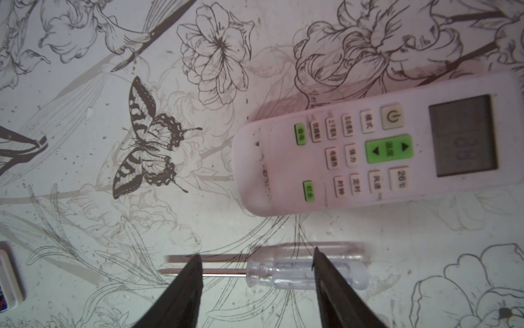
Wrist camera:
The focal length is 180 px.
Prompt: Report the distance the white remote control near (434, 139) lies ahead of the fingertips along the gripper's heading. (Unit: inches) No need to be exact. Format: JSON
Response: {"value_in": 1}

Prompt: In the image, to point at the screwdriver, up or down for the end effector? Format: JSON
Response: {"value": "down"}

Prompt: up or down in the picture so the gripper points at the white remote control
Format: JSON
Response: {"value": "up"}

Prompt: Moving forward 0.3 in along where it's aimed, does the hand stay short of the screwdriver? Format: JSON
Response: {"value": true}

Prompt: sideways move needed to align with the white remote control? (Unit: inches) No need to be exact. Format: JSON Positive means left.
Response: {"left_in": -4}

